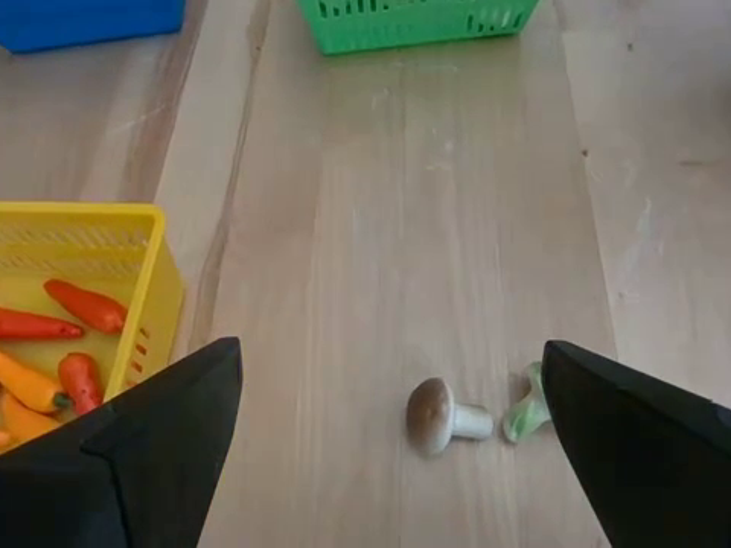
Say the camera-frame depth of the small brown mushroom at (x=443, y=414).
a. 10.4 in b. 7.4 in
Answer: b
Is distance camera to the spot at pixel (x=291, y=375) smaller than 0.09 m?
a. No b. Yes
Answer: a
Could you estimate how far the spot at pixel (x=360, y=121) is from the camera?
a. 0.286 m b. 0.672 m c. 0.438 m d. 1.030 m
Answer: a
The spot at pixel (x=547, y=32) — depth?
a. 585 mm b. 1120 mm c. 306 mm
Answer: c
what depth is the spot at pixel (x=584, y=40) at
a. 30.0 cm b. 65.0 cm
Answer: a
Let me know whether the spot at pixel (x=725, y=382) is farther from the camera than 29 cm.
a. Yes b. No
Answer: b
